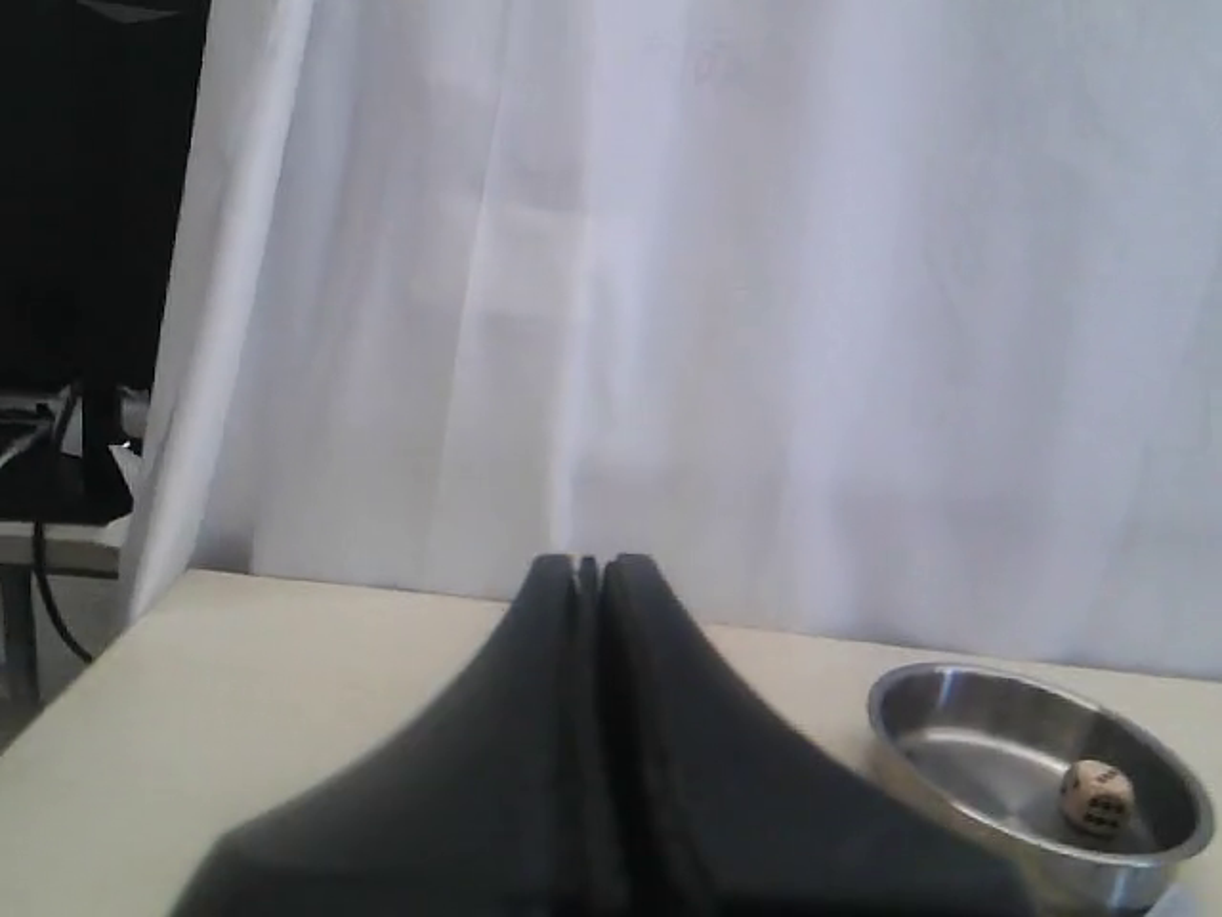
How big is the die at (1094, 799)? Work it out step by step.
True size ≈ 3.9 cm
Edge pixels: (1080, 830), (1111, 767)
Size in the image = √((1111 - 1080)² + (830 - 767)²) = 70 px
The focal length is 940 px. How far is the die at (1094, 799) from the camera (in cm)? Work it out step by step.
Depth = focal length · true size / size in the image = 940 · 3.9 / 70 = 52.4 cm
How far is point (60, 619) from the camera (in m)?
0.764
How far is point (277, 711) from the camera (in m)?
0.538
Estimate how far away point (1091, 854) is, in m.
0.443
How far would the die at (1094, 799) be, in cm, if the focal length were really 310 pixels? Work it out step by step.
Depth = focal length · true size / size in the image = 310 · 3.9 / 70 = 17.3 cm
